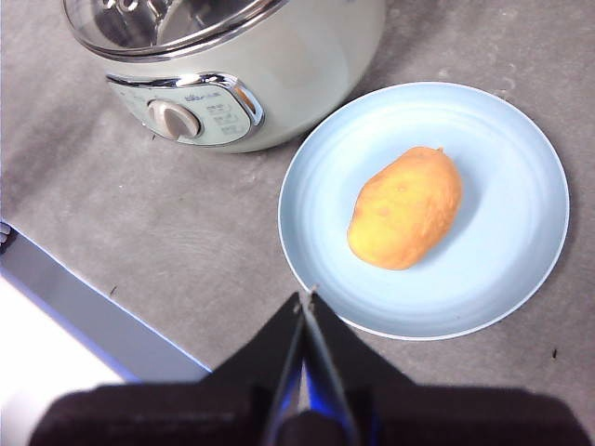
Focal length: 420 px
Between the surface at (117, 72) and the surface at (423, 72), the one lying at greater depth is the surface at (423, 72).
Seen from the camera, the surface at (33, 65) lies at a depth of 545 millimetres.
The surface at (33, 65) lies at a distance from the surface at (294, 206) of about 444 millimetres.
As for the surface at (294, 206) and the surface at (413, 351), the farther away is the surface at (294, 206).
